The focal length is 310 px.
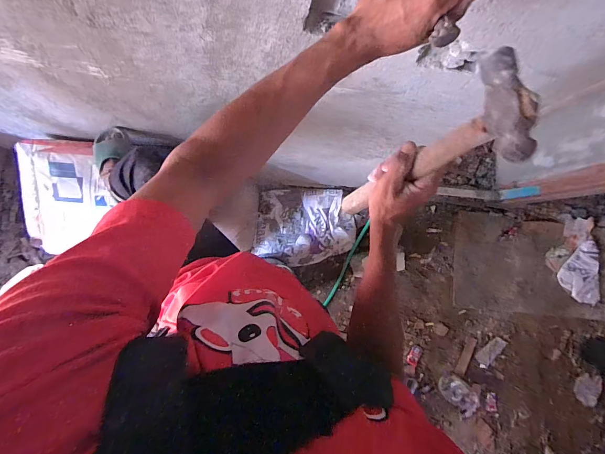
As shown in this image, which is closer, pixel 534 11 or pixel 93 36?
pixel 534 11

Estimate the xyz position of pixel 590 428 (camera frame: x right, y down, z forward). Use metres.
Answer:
(1.795, 1.253, 1.957)

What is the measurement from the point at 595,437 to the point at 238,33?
9.500ft

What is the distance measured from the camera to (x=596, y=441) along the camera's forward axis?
194.9 centimetres

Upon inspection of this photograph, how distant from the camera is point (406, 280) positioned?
182.3 cm

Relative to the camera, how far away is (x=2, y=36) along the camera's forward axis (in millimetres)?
628

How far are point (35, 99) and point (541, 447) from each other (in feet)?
9.458

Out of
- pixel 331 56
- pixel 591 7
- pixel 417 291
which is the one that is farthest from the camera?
pixel 417 291

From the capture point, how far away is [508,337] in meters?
1.857

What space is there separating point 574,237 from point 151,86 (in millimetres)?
2426

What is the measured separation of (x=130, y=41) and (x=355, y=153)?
2.566 feet

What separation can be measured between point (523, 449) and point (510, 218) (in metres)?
1.330

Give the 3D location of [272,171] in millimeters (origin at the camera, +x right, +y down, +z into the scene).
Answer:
(-159, -300, 1685)

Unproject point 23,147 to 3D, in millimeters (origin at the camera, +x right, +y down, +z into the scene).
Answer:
(-1022, -291, 1151)

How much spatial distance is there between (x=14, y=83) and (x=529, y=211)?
8.032 feet

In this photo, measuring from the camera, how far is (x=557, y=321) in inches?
76.64

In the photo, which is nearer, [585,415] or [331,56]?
[331,56]

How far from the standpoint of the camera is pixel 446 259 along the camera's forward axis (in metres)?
1.888

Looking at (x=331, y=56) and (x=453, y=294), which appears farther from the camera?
(x=453, y=294)

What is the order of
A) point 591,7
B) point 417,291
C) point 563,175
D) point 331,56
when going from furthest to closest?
point 417,291, point 563,175, point 591,7, point 331,56

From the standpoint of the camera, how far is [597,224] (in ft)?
6.513

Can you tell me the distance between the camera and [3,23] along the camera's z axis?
59.2 cm

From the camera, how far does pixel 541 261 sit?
6.476ft
